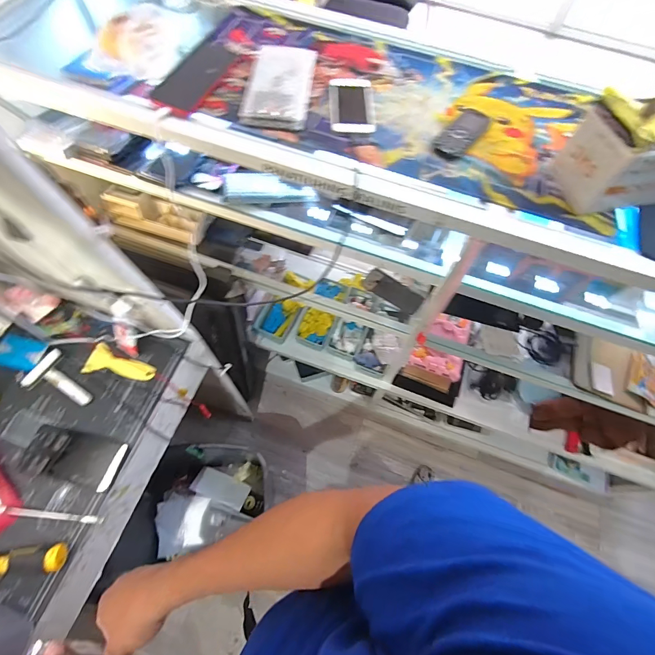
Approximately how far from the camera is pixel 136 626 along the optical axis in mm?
383

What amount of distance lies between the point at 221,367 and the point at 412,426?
2.598 feet

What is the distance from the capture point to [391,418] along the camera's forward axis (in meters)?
1.343

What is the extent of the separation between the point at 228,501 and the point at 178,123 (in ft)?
3.300

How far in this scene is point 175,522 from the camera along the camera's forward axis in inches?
42.24

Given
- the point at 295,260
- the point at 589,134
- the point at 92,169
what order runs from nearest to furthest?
the point at 589,134, the point at 92,169, the point at 295,260

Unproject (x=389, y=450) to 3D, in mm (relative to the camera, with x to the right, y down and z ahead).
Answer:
(230, 453, 1342)

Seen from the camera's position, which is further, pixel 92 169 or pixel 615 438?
pixel 615 438

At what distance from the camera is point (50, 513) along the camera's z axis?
549 mm

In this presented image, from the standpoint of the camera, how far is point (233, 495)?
3.620 ft

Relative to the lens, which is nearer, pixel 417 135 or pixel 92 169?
pixel 417 135

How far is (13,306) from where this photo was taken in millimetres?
685

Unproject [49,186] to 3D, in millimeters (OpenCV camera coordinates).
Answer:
(-297, -151, 389)

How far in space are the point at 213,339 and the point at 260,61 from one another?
2.099ft

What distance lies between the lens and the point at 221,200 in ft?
2.349

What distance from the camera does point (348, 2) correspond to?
202.6 centimetres

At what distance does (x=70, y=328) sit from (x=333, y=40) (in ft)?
2.320

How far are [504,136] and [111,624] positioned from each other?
80.3cm

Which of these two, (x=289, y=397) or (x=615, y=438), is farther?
(x=289, y=397)

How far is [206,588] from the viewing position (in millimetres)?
374

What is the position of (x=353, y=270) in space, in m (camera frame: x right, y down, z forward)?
(0.097, -0.215, 1.367)

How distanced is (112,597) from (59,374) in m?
0.394

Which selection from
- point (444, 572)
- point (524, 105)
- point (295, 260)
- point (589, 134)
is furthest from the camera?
point (295, 260)
